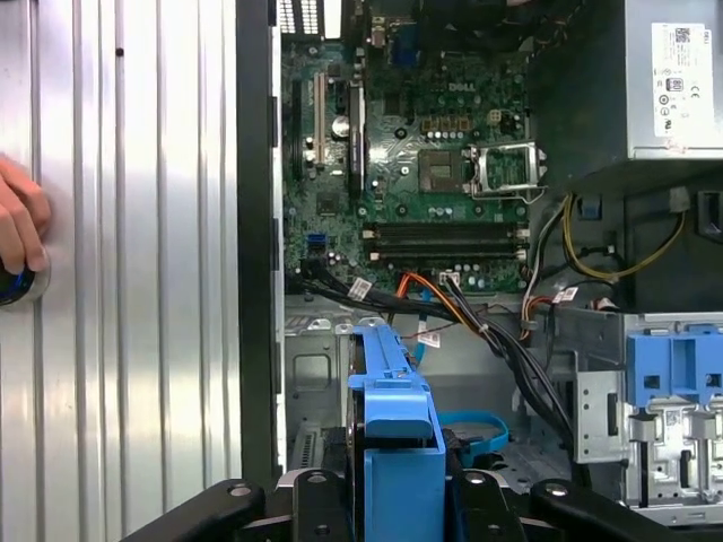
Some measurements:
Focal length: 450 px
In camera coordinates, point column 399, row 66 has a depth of 43.7 centimeters.
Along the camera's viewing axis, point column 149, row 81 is 44.2 centimeters out.
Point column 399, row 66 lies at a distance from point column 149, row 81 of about 24.9 centimeters.
